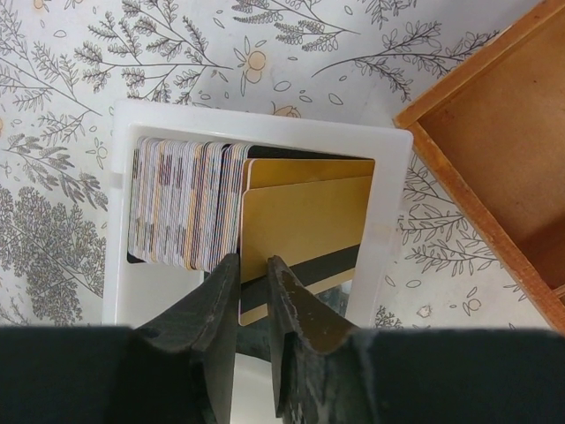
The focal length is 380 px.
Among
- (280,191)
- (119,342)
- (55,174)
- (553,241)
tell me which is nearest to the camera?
(119,342)

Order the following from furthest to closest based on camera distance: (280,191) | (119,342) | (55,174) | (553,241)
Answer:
1. (55,174)
2. (553,241)
3. (280,191)
4. (119,342)

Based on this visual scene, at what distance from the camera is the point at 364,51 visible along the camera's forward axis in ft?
0.652

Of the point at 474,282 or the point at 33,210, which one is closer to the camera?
the point at 474,282

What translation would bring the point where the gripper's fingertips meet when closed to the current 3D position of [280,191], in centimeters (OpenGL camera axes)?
(1.1, 2.8, 0.9)

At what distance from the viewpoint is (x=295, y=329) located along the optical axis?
0.077 meters

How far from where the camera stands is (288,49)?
21.0 centimetres

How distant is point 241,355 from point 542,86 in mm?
212

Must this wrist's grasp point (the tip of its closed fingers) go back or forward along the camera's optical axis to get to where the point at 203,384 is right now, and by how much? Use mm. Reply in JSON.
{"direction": "back", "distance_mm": 94}

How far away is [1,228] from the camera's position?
29.8cm

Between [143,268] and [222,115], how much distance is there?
0.080 meters

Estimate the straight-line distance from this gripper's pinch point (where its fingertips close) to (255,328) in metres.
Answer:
0.098

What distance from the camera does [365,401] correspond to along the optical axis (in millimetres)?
32

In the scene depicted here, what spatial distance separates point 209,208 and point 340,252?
59mm

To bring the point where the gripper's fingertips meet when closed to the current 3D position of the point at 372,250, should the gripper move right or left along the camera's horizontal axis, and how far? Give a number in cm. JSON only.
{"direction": "right", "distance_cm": 4.4}

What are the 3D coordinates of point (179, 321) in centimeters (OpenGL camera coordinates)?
(-2.2, -2.3, -8.0)

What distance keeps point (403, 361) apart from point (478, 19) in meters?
0.198

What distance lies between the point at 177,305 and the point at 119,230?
8.9cm

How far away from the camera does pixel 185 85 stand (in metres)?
0.231

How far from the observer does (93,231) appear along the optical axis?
268 mm

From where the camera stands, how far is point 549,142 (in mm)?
180

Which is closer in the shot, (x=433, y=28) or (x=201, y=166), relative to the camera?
(x=201, y=166)

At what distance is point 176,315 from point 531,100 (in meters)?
0.182

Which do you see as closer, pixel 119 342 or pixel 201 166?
pixel 119 342

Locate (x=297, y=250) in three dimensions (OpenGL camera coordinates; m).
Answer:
(0.006, -0.015, -0.153)

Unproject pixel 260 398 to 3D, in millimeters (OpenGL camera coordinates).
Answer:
(-13, -111, -224)

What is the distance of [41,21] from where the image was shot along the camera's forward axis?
0.258 m
